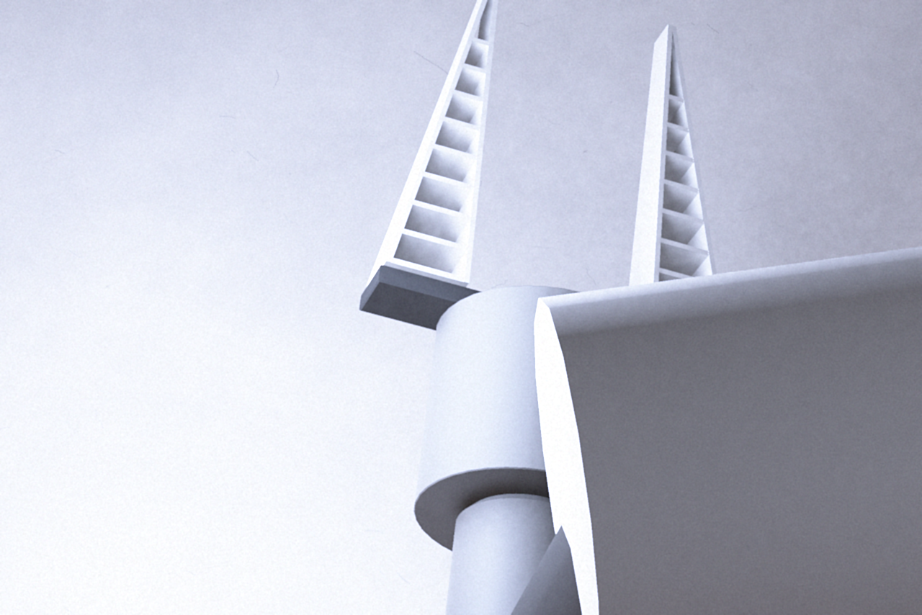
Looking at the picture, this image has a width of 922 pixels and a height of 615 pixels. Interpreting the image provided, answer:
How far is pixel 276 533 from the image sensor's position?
978 millimetres

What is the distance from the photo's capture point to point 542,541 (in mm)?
770

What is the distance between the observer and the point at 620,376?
0.617 m

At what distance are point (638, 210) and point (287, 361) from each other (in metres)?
0.195

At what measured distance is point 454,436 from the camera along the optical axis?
78.2cm

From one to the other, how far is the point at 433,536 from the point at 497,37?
13.13 inches

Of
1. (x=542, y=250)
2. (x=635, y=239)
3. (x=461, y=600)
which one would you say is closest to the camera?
(x=461, y=600)

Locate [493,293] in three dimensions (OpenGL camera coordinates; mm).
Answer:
(10, 4, -801)

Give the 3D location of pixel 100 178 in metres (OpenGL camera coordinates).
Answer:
(-0.140, 0.050, -1.058)

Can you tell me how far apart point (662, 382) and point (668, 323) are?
1.8 cm

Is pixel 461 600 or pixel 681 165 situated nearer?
pixel 461 600

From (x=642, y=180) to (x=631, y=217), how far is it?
0.172 m

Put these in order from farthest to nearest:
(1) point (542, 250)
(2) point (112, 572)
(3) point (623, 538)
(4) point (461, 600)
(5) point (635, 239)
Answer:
(1) point (542, 250)
(2) point (112, 572)
(5) point (635, 239)
(4) point (461, 600)
(3) point (623, 538)

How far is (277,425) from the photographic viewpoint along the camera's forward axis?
1.000 metres

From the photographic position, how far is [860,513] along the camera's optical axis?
61.4 centimetres

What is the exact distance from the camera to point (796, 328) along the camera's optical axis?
62.3 cm

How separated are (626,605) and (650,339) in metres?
0.061

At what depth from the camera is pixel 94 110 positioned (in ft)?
3.528

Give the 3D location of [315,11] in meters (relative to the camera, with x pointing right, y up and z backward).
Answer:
(-0.059, 0.119, -1.100)

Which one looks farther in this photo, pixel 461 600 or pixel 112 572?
pixel 112 572

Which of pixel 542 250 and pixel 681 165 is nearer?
pixel 681 165

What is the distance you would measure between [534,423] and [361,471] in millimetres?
225

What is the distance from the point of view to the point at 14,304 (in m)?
1.029
